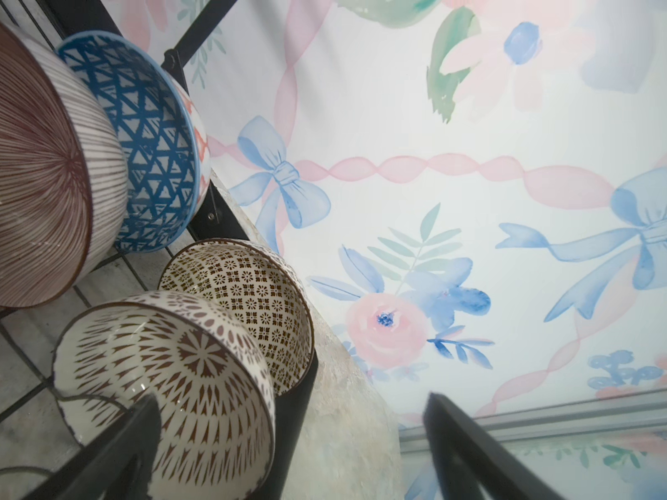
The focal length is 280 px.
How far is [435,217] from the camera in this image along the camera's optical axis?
36.2 centimetres

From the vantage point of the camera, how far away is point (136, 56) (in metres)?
0.14

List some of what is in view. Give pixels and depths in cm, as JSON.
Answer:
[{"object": "pink striped bowl", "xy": [23, 173], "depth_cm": 12.8}, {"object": "blue triangle bowl", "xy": [149, 143], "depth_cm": 19.6}]

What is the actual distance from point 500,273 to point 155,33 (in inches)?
19.12

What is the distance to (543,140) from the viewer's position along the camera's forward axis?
317mm

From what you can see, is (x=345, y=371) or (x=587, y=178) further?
(x=345, y=371)

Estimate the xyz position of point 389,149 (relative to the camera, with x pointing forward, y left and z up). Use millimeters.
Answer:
(328, -60, 106)

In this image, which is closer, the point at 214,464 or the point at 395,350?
the point at 214,464

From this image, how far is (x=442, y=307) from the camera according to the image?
1.390 feet

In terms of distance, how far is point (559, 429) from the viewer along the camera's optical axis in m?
0.47

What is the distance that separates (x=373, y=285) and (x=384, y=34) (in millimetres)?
278

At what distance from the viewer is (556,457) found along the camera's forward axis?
0.46m

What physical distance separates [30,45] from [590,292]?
20.84 inches

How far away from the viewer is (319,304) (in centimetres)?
43.5

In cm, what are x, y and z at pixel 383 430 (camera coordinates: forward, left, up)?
(47.4, -7.7, -27.7)

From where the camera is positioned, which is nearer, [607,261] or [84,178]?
[84,178]

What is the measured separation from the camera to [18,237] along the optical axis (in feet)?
0.40

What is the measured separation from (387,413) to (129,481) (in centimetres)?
50.6
